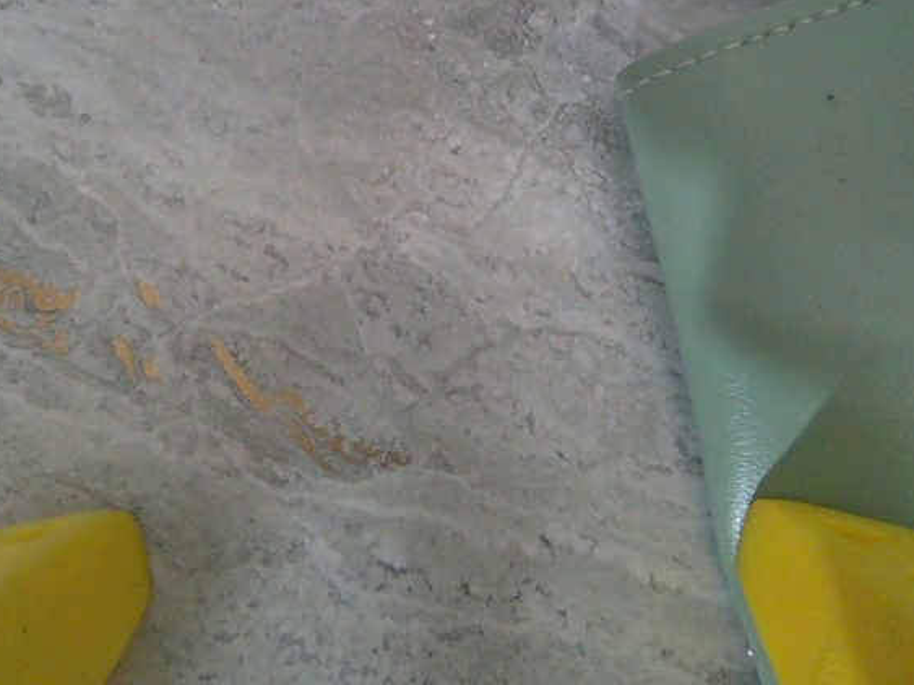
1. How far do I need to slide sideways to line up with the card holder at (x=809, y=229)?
Right: 1.9 in.
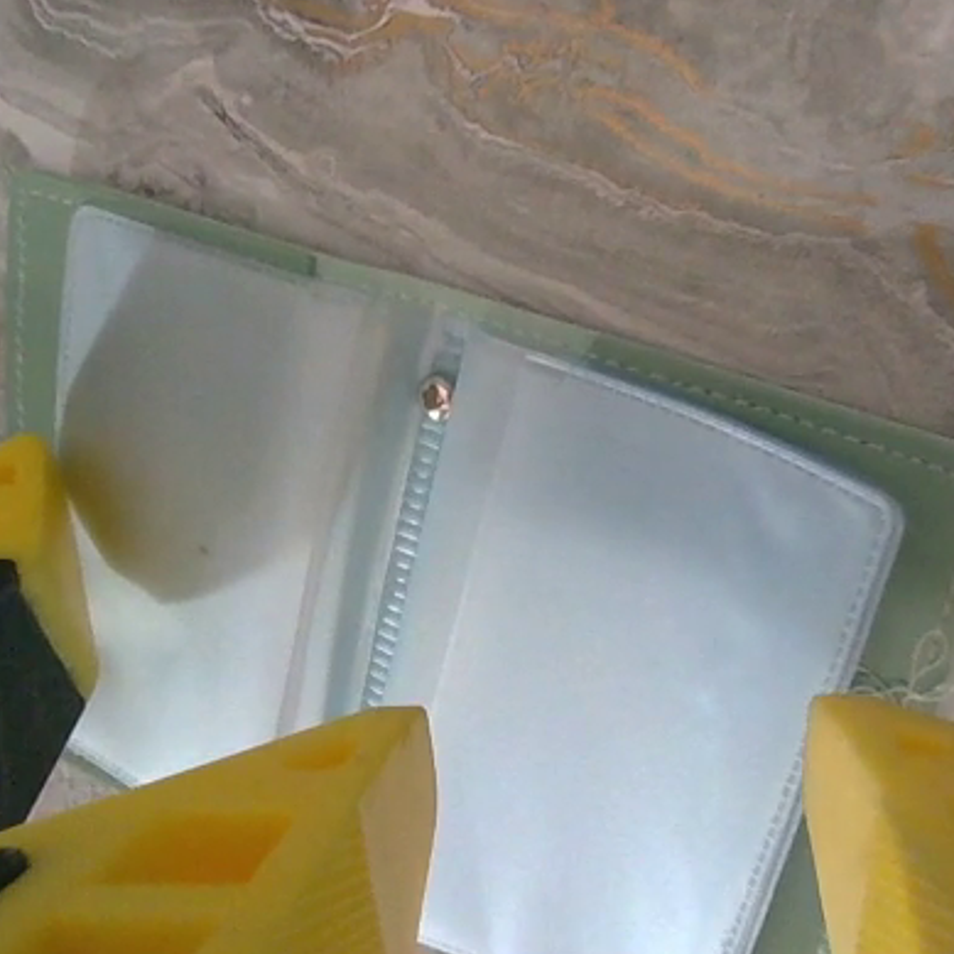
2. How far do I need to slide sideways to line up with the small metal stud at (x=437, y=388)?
Left: 1.1 in.
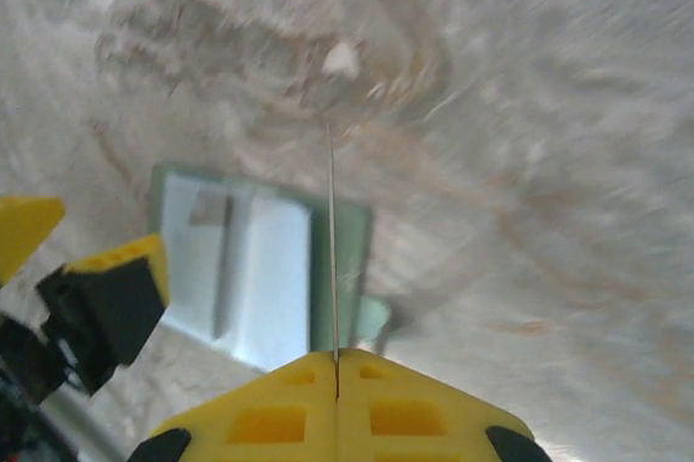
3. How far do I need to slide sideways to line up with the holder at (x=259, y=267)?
Left: 1.6 in.
